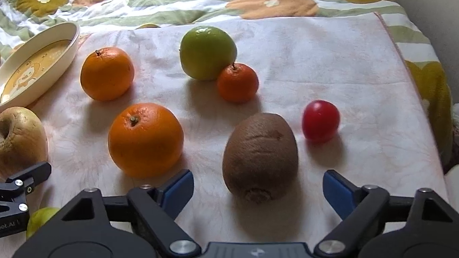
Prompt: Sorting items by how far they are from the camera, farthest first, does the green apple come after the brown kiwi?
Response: no

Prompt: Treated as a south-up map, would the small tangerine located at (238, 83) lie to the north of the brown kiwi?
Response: no

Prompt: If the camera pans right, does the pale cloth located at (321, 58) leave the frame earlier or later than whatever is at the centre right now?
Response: later

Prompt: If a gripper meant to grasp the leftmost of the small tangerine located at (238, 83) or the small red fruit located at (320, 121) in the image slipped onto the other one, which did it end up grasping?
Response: the small red fruit

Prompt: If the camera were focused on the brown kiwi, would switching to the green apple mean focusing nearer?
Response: no

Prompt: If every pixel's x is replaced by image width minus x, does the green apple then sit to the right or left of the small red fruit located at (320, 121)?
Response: right

